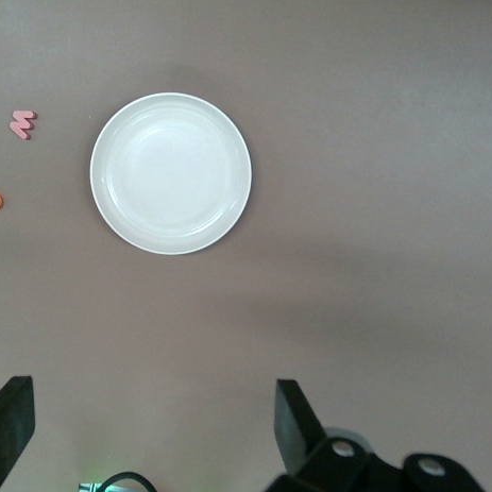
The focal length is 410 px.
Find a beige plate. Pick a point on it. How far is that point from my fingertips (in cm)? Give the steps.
Where the fingertips would meet: at (158, 388), depth ≈ 16.4 cm
Beige plate: at (169, 173), depth ≈ 52.2 cm
Ahead = object depth − fingertip depth = 52.2 − 16.4 = 35.8 cm
Right of the fingertips ≈ -1.0 cm
Down from the fingertips ≈ -14.2 cm
Straight-line distance = √(ahead² + right² + down²) = √(35.8² + (-1.0)² + (-14.2)²) = 38.5 cm
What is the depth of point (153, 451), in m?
0.64
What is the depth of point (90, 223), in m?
0.55
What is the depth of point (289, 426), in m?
0.13
